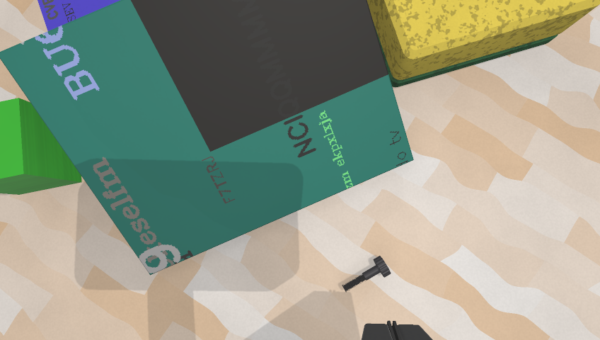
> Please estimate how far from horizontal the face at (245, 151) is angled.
About 28°.
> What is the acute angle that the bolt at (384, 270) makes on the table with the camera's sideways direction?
About 30°.
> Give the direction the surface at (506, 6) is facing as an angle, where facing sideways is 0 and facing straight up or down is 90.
About 90°.
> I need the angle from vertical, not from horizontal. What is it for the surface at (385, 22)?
About 0°.
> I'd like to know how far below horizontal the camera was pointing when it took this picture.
About 81°.
